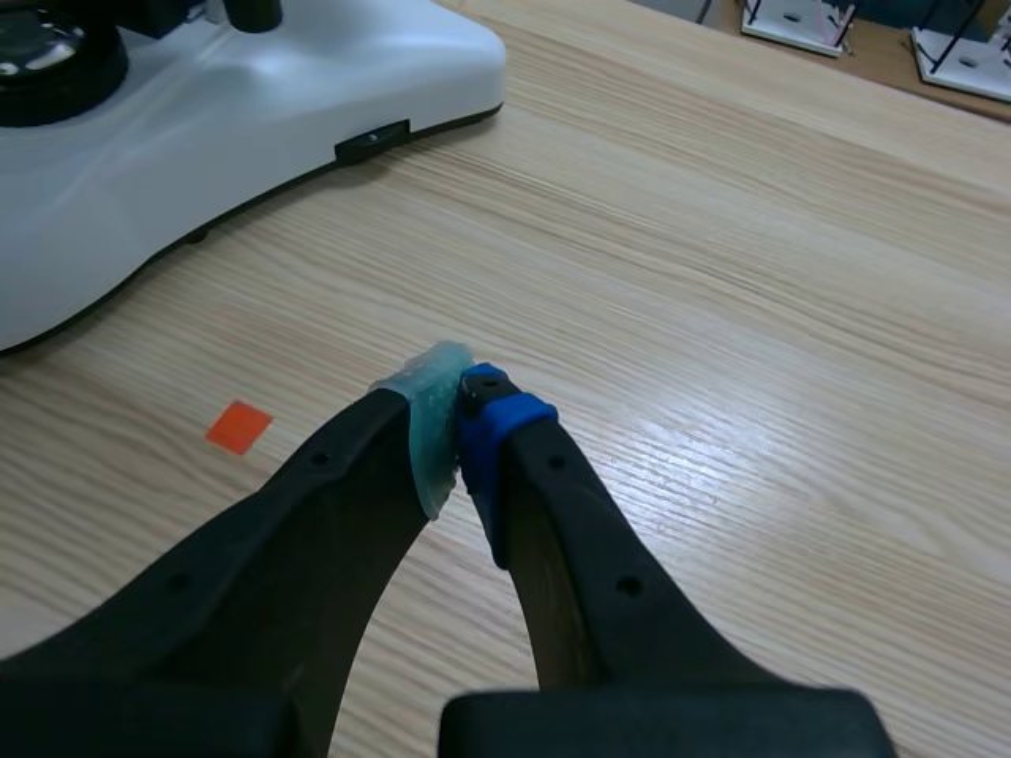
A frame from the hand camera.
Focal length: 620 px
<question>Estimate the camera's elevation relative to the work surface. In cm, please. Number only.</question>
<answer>23.8</answer>
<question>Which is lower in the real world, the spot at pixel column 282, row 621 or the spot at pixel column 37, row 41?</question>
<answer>spot at pixel column 37, row 41</answer>
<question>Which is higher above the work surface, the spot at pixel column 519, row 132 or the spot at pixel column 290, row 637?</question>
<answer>spot at pixel column 290, row 637</answer>
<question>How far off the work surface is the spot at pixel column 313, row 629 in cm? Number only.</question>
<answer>14.8</answer>
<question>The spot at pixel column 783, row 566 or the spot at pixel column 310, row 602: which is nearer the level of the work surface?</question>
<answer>spot at pixel column 783, row 566</answer>
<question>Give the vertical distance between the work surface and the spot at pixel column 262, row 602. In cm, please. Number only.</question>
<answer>16.1</answer>
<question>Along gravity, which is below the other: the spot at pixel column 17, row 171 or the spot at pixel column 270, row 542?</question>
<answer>spot at pixel column 17, row 171</answer>
